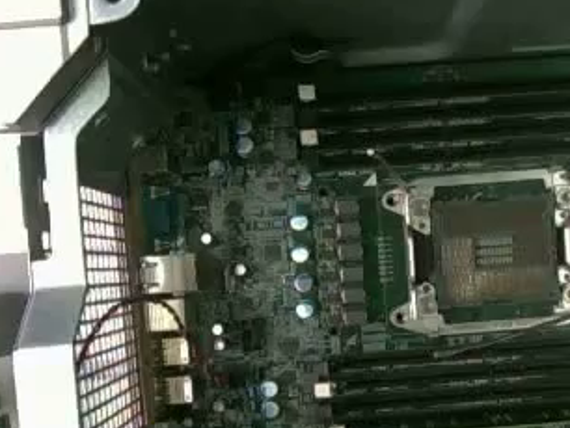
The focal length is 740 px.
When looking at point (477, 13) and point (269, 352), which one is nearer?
point (477, 13)

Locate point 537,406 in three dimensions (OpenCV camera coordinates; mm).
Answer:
(121, 92, 334)

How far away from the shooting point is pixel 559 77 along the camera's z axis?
0.345 m

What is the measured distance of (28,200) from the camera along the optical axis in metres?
0.226

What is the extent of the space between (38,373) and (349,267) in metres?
0.171

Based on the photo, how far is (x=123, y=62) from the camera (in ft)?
0.808

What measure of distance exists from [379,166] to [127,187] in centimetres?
11.5

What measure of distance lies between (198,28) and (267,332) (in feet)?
0.466

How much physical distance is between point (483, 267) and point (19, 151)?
0.211 metres

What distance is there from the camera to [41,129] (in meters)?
0.227

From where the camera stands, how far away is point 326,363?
337mm

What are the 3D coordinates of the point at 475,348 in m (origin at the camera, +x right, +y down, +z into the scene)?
(0.091, 0.064, 0.339)

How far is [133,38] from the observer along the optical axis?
0.815 feet

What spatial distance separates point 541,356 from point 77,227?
22.4 cm

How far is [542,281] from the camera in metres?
0.338

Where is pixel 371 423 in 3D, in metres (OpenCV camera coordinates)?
(0.041, 0.099, 0.338)

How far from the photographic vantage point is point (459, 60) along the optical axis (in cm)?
34.8

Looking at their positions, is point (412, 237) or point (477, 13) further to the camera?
point (412, 237)

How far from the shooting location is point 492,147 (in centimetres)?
34.6

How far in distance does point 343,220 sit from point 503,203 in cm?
7.7
